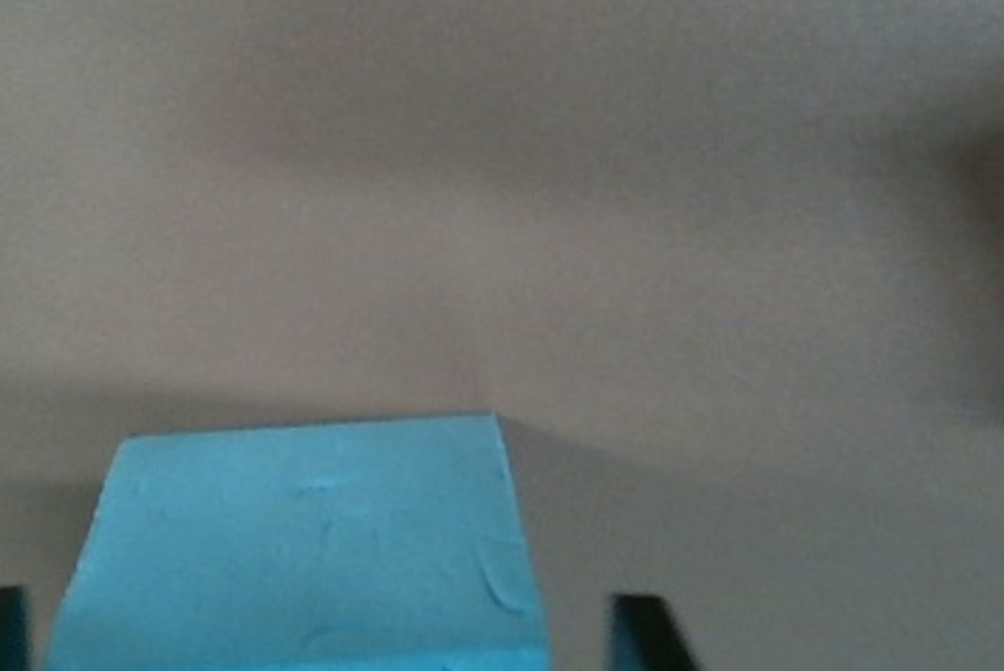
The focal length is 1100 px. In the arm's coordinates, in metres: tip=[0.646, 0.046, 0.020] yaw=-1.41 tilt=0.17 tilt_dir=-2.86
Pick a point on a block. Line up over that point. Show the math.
Block: pixel (301, 663)
Where the gripper would land: (327, 626)
Error right in the picture ≈ -0.002 m
Error up in the picture ≈ 0.018 m (measured parallel to the ground, though from here the point appears below the landing spot)
Picture right, in the arm's axes = (cos(yaw), sin(yaw)) = (cos(-1.41), sin(-1.41)) = (0.160, -0.987)
Picture up, in the arm's axes = (-sin(yaw), cos(yaw)) = (0.987, 0.160)
Move = error right · picture right + error up · picture up = -0.002 · (0.160, -0.987) + 0.018 · (0.987, 0.160) = (0.017, 0.005) m
New position = tip + move = (0.646, 0.046) + (0.017, 0.005) = (0.663, 0.051) m
Length of the move = √(0.017² + 0.005²) = 0.018 m
Lined up before moving (within 0.02 m)? 0.018 < 0.02, so yes
